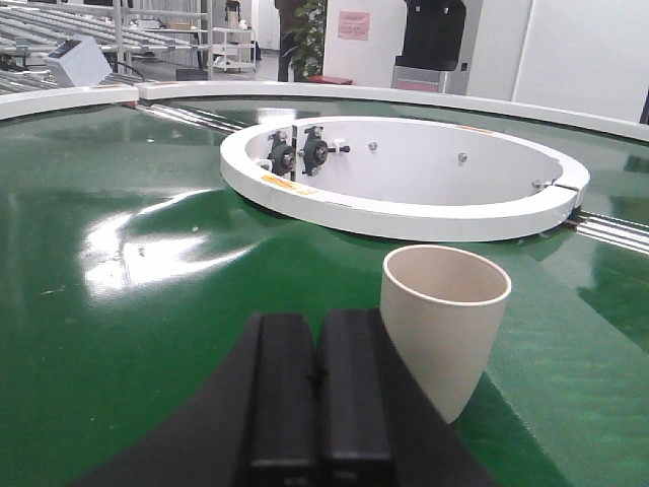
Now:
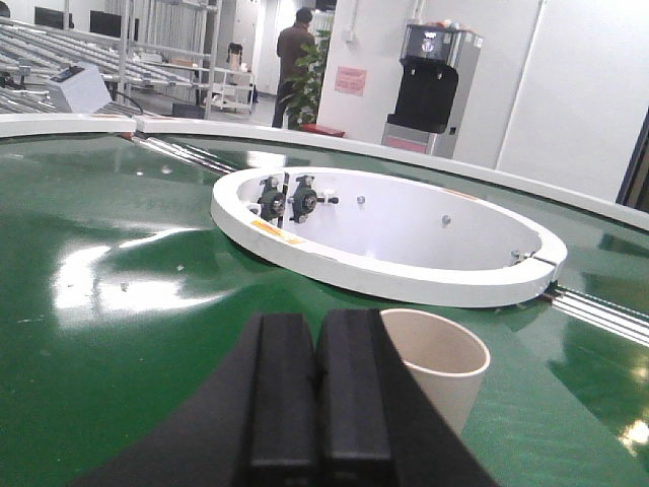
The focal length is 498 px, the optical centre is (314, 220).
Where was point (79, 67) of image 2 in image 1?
[75, 40]
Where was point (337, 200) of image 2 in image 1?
[348, 148]
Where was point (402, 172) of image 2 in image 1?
[413, 114]
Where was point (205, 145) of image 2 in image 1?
[211, 107]
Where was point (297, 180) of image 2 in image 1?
[306, 131]
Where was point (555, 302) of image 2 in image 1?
[579, 228]
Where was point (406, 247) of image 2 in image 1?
[423, 189]
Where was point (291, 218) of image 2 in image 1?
[304, 172]
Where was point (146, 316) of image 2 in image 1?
[166, 277]
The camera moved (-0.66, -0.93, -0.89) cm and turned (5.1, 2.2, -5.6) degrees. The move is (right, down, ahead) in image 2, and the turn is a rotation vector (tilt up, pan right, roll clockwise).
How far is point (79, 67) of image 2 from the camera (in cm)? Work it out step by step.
In image 1: (75, 40)
Lens distortion: small
Corrected for the turn = (75, 40) rotated by (-5.1, -2.2, 5.6) degrees = (75, 63)
Shift in x = 75 - 79 = -4 px, too small to triangulate
Estimated depth: about 160.5 cm
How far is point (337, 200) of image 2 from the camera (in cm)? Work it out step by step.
In image 1: (348, 148)
Lens distortion: small
Corrected for the turn = (348, 148) rotated by (-5.1, -2.2, 5.6) degrees = (333, 196)
Shift in x = 333 - 337 = -4 px, too small to triangulate
Estimated depth: about 110.3 cm
